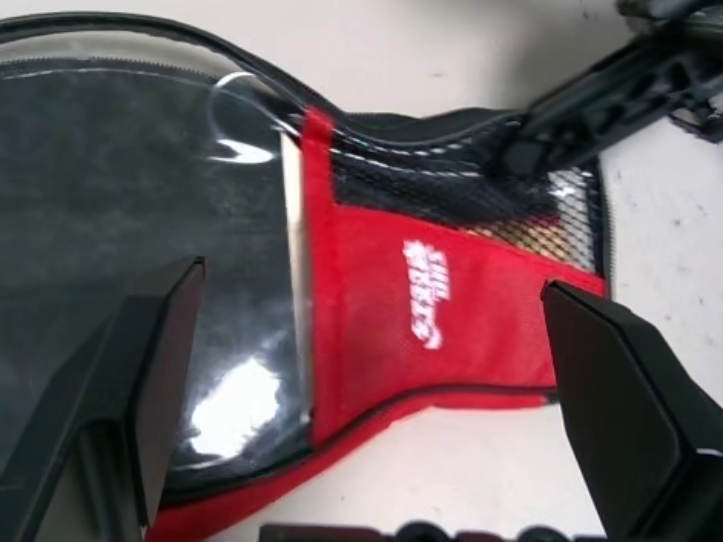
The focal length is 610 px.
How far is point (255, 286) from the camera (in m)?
0.222
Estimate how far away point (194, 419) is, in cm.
20.5
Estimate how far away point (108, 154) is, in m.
0.220
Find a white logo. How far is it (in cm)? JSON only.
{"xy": [424, 260], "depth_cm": 23.7}
